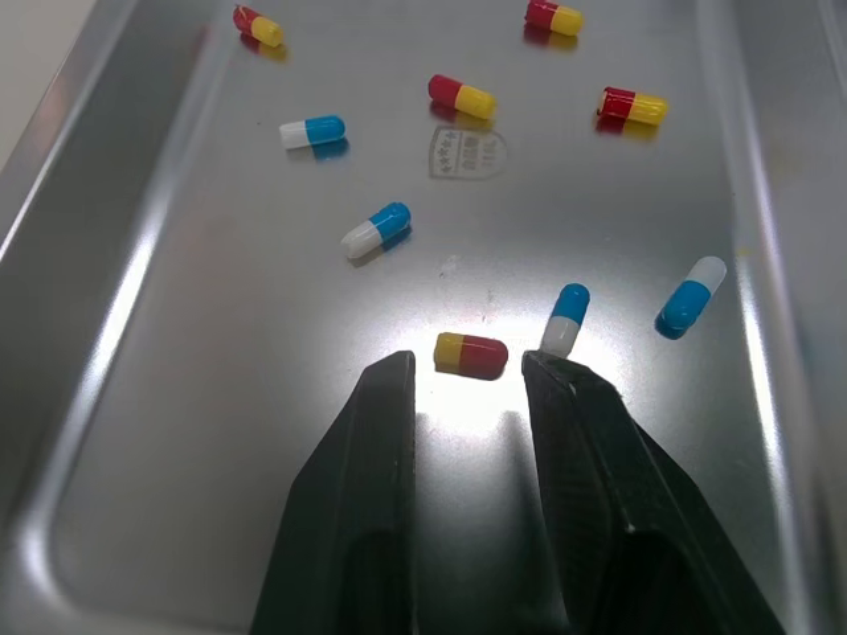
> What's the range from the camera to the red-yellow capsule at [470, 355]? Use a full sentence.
The range from the camera to the red-yellow capsule at [470, 355] is 11.7 centimetres.
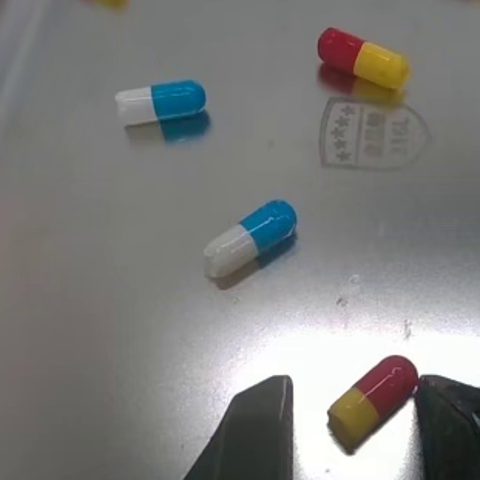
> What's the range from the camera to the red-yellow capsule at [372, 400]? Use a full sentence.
The range from the camera to the red-yellow capsule at [372, 400] is 10.0 centimetres.
